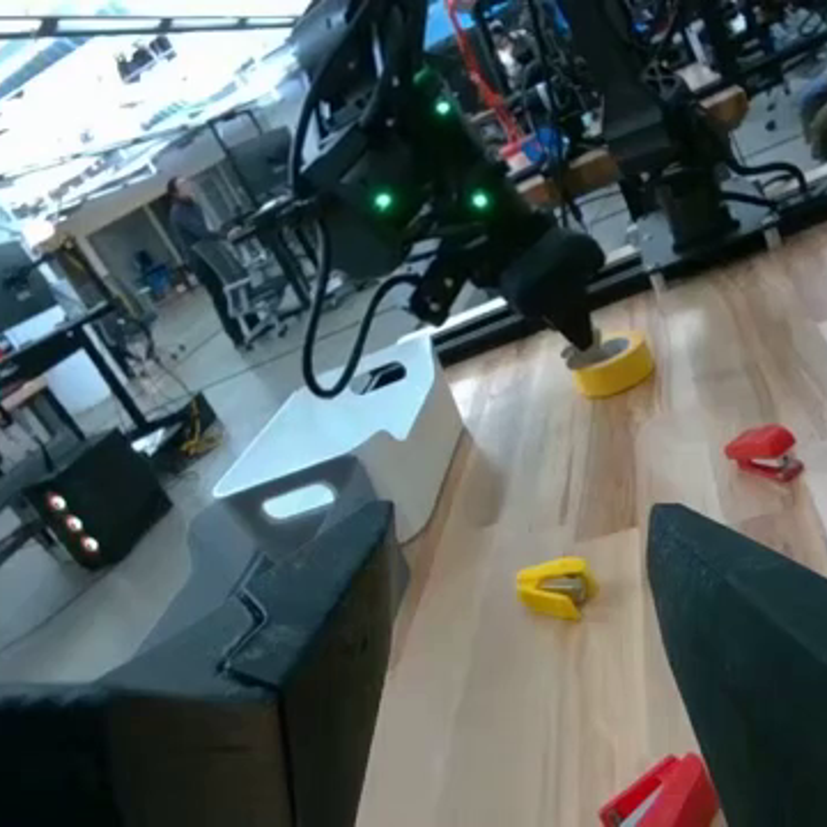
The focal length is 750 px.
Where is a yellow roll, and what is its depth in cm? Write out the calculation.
Location: (607, 377)
Opposite edges: (576, 384), (648, 348)
Size in pixels = √((648 - 576)² + (384 - 348)²) = 80 px
Actual size ≈ 6.1 cm
Depth = focal length × actual size / size in pixels = 750 × 6.1 / 80 = 57.2 cm
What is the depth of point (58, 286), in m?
3.822
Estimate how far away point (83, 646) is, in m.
2.802
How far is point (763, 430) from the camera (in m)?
0.409
